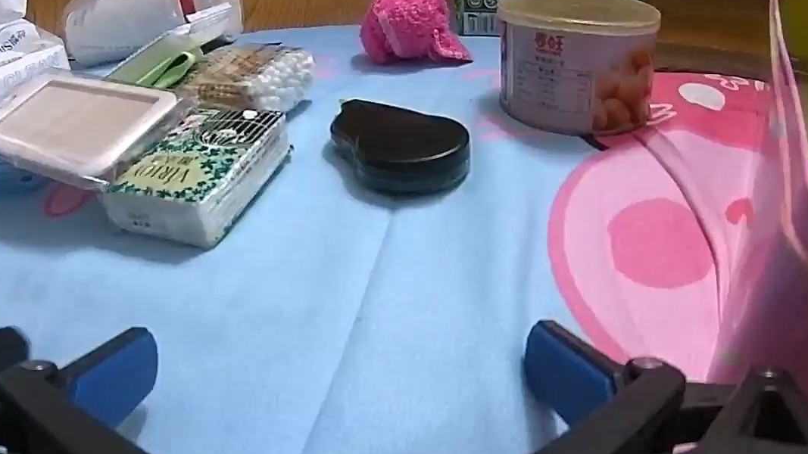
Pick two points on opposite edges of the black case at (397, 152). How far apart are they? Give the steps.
True size: about 6.4 cm
Edges: (330, 138), (469, 168)
Size in the image = sqrt((469 - 330)^2 + (168 - 138)^2) = 142 px
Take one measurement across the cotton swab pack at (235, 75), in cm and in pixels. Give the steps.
True size: about 6.8 cm
Edges: (190, 73), (313, 81)
Size in the image = sqrt((313 - 190)^2 + (81 - 73)^2) = 123 px
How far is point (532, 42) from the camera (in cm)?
23.7
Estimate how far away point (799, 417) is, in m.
0.059
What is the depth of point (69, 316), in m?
0.188
